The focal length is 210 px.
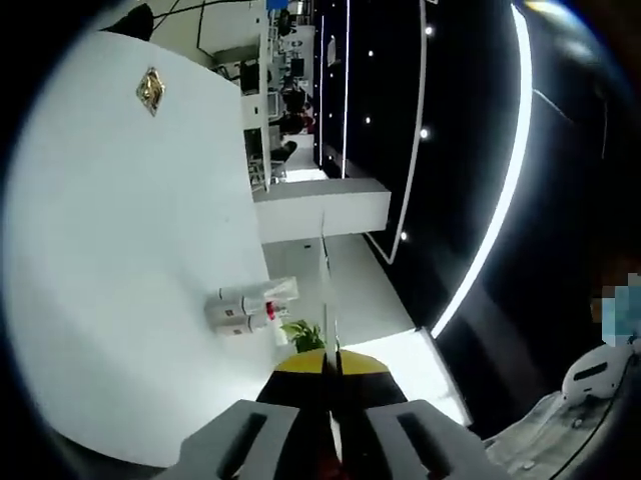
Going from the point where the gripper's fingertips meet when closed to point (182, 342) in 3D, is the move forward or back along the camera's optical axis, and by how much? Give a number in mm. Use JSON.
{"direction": "forward", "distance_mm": 107}

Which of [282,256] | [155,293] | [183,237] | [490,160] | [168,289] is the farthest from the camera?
[282,256]

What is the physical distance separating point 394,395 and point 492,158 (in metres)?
2.432

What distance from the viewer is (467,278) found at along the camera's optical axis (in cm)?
177.4

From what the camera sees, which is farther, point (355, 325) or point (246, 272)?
point (355, 325)

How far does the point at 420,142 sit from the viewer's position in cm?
242.3

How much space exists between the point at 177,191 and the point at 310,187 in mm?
2871

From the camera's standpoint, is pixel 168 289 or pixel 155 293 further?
pixel 168 289

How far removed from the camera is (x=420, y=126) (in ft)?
7.171

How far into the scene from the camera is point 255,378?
0.568 m

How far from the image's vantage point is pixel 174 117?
0.752ft

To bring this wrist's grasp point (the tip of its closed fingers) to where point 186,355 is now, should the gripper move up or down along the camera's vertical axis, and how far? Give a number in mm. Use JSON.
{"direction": "down", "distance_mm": 101}

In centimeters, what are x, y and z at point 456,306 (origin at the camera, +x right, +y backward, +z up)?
(137.3, -196.7, -58.4)

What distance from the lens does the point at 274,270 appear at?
3445 millimetres

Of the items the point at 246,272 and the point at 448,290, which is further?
the point at 448,290

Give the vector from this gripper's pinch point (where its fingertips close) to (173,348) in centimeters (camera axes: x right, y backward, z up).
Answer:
(-20.7, -8.0, -7.7)

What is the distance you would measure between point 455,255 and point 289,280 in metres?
2.565

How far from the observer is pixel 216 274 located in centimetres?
43.9

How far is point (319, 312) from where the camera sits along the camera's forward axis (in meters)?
2.958

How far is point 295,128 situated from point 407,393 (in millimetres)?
4583

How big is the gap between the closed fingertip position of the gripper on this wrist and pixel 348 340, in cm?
278.3

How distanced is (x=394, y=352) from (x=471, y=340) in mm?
1053

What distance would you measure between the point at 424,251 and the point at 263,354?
9.031 feet

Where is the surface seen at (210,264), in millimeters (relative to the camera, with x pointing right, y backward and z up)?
(-261, -409, -25)

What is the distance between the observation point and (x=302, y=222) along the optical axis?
3006 mm

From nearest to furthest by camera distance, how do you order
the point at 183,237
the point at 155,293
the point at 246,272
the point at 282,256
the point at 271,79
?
1. the point at 155,293
2. the point at 183,237
3. the point at 246,272
4. the point at 271,79
5. the point at 282,256

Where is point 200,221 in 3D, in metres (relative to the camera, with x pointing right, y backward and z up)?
(-0.267, -0.374, 0.065)
